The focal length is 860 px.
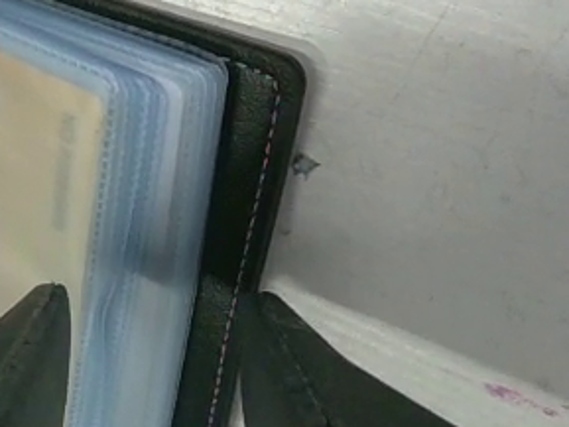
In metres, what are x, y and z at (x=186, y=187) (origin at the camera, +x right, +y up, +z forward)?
(-0.017, 0.004, 0.147)

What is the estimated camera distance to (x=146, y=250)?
6.05 inches

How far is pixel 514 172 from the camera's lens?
138 mm

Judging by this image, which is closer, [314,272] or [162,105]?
[162,105]

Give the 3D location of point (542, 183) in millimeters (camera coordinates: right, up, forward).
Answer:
(39, 5, 137)

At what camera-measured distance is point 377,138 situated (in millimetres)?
143

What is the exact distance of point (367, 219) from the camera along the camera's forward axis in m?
0.151

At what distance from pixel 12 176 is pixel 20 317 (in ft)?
0.140

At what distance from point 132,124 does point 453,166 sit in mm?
52

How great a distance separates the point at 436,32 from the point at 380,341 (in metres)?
0.059

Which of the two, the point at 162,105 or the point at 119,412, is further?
the point at 119,412

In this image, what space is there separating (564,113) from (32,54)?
3.32 inches

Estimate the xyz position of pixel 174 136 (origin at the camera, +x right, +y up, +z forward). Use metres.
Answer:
(-0.019, 0.013, 0.142)

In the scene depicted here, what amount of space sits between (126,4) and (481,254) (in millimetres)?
74

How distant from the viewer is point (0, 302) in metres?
0.172

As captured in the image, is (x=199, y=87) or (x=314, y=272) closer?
(x=199, y=87)

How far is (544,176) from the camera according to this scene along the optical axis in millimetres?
136

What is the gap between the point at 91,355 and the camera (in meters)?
0.165

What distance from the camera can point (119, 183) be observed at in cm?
14.6

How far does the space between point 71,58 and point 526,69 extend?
2.77 inches

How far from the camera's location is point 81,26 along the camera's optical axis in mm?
144
